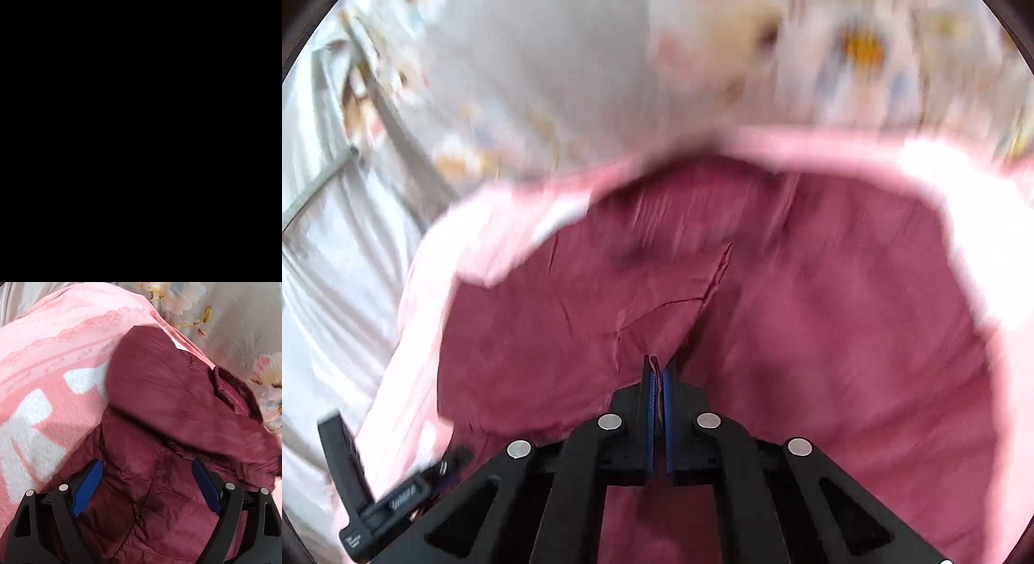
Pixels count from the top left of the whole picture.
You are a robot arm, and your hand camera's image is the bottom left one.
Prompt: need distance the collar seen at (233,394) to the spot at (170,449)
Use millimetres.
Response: 316

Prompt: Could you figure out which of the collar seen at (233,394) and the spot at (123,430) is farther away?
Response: collar seen at (233,394)

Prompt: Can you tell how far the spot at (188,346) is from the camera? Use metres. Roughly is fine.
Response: 0.40

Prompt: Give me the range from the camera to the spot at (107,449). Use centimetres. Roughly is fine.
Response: 12

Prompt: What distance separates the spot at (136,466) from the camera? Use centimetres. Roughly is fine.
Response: 12

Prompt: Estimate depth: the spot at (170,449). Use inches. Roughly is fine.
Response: 6

